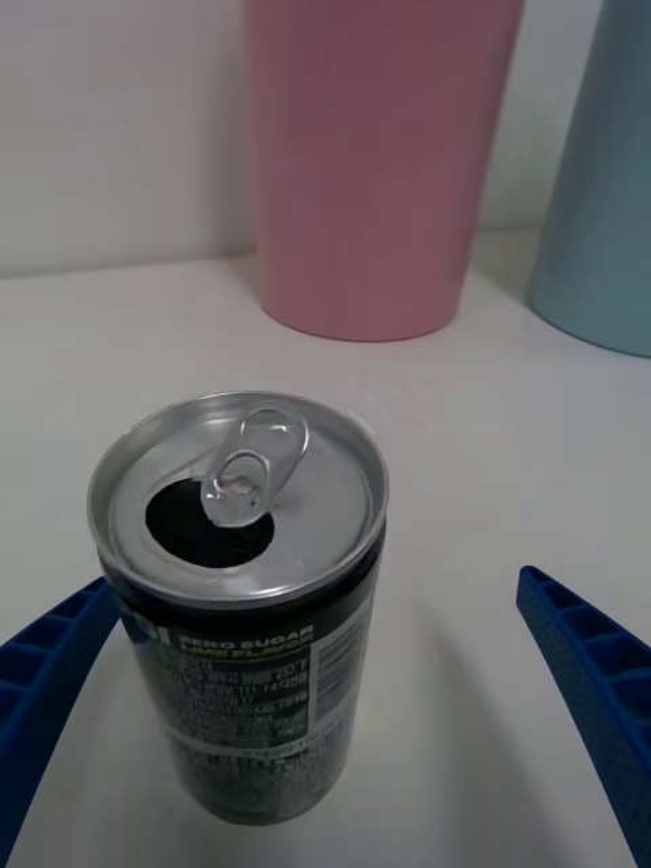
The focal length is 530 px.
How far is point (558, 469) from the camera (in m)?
0.25
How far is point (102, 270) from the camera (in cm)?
42.9
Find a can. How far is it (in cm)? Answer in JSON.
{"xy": [243, 567], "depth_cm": 8.3}
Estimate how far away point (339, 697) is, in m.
0.11
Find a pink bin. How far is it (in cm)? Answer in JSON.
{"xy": [372, 155], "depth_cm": 27.8}
